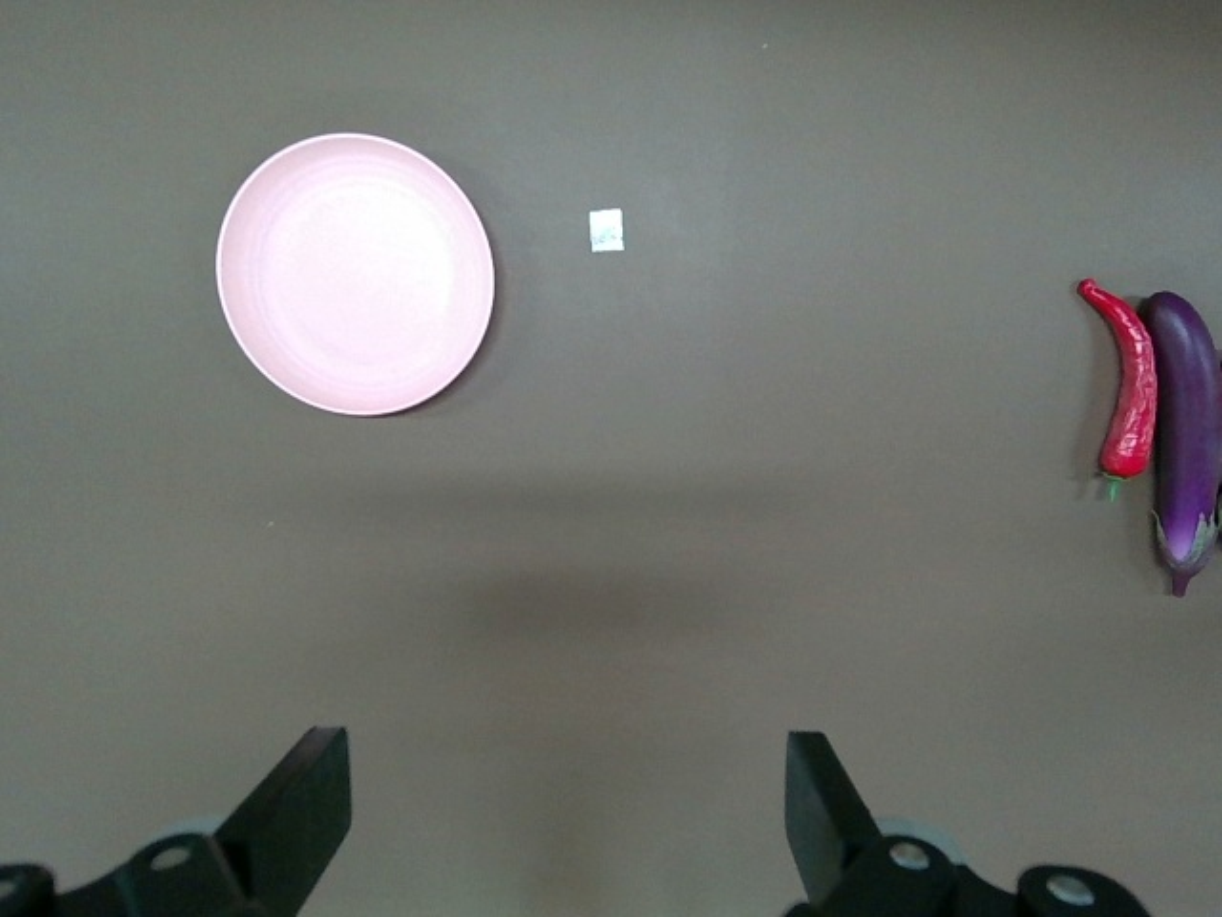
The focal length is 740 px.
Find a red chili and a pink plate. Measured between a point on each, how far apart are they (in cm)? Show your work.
Red chili: pixel (1131, 438), depth ≈ 57.1 cm
Pink plate: pixel (354, 256), depth ≈ 54.9 cm
Offset in the image plane ≈ 61.1 cm
Depth offset = 57.1 − 54.9 = 2.2 cm
Total distance = √(offset in the image plane² + depth offset²) = √(61.1² + 2.2²) = 61.1 cm
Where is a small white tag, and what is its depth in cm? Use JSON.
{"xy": [604, 220], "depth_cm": 55.2}
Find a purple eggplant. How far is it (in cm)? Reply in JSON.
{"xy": [1186, 358], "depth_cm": 55.6}
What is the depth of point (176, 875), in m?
0.099
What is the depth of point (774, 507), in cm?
59.3
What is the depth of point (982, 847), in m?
0.648
